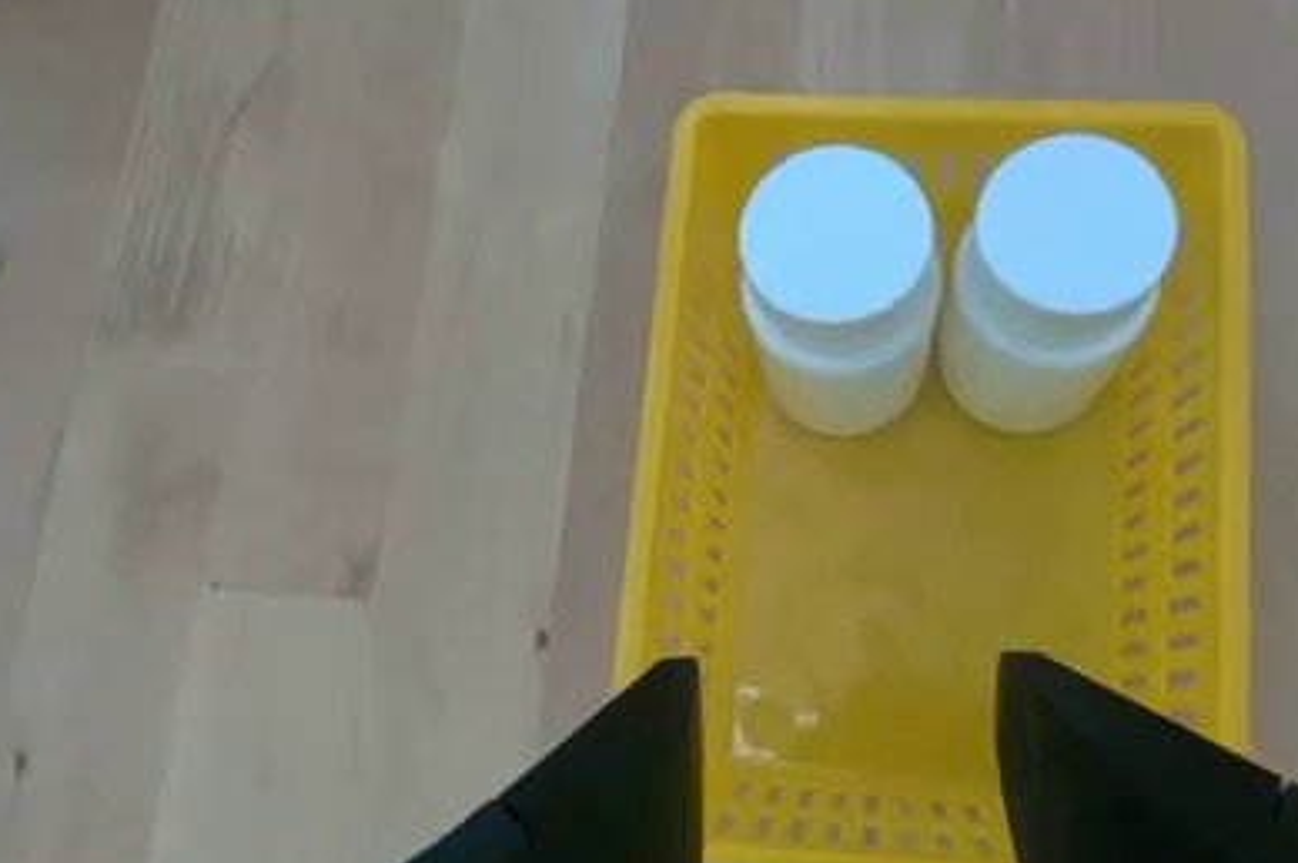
Question: Gust hitting the white pill bottle at (1072, 239) on its centre-facing side: would it move right or left in the photo?
Answer: Right.

Question: Looking at this photo's reflection in a mirror, which side of the picture is the shallow yellow plastic basket at (848, 566) on, left or right?
Answer: Left.

